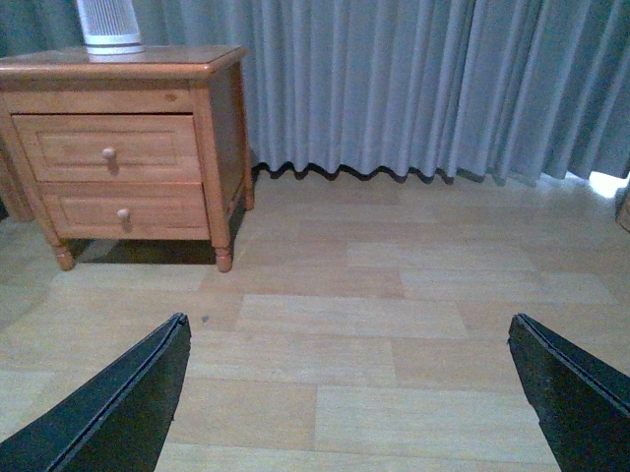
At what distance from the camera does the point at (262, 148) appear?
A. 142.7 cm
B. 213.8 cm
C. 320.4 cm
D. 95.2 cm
A.
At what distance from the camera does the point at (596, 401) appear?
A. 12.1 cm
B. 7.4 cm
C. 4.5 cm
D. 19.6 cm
B.
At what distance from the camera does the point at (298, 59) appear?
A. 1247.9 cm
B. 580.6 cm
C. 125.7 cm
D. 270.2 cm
C.
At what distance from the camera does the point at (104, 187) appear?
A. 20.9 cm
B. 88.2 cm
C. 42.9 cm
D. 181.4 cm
B.
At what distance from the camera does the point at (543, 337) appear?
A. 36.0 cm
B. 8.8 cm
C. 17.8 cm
B.
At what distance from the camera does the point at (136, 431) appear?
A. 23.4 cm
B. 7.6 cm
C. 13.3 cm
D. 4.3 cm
B.
